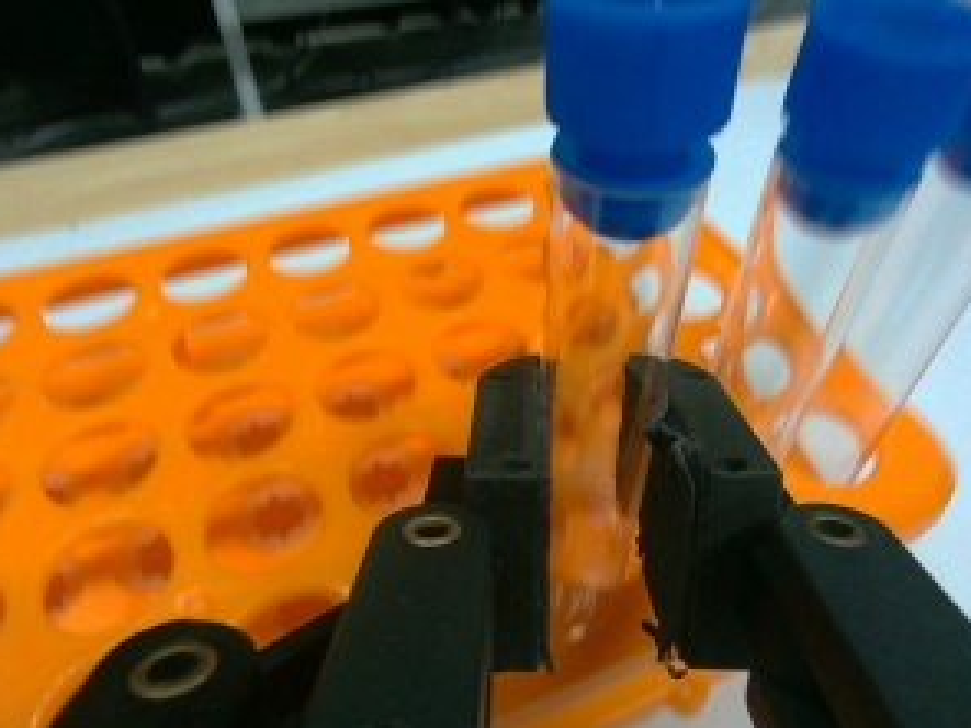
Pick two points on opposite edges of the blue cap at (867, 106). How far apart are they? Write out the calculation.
Real size ≈ 1.5 cm
Opposite edges: (792, 84), (950, 131)
Size in pixels = √((950 - 792)² + (131 - 84)²) = 165 px
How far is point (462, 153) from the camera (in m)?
0.284
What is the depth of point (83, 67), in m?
1.353
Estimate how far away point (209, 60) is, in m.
1.830
